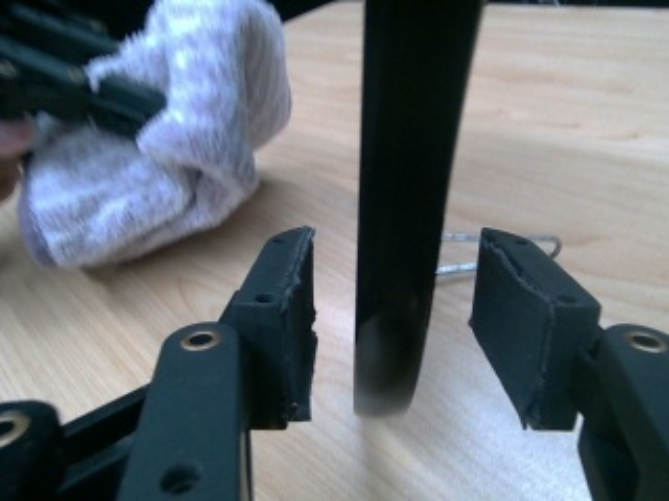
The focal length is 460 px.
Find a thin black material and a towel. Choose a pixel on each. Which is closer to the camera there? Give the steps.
Thin black material: pixel (419, 30), depth ≈ 5.8 cm
Towel: pixel (120, 193), depth ≈ 19.9 cm
Comparison: 5.8 < 19.9
Closer: thin black material
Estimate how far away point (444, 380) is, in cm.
15.8
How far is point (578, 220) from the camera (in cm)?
21.0
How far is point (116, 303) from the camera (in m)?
0.22
